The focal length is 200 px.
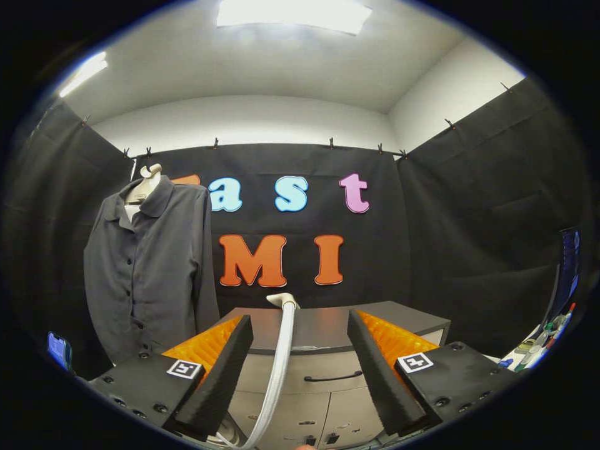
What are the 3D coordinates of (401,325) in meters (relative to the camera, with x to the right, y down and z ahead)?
(0.234, 0.262, 0.374)

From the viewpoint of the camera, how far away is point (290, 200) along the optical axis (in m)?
1.275

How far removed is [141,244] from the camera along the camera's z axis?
0.430 m

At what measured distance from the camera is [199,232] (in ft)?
1.576

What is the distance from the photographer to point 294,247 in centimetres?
119.9

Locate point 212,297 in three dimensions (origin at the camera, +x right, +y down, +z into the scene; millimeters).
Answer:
(-232, 218, 474)

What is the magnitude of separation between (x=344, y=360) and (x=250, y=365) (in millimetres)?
182

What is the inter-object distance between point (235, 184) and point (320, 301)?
99.2 centimetres

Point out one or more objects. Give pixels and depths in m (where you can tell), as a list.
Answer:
- screen [566,275]
- grey cabinet [330,375]: 0.294 m
- phone [59,350]
- dark grey button-up shirt [149,269]: 0.411 m

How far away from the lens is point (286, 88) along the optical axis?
85.75 inches

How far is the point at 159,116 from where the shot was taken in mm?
1965

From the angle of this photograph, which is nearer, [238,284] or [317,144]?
[238,284]

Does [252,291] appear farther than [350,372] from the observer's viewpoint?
Yes

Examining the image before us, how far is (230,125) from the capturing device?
2057 millimetres

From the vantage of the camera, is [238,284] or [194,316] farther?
[238,284]

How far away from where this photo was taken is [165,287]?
40.2cm

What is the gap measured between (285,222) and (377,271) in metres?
0.683

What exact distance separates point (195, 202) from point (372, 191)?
3.865 ft
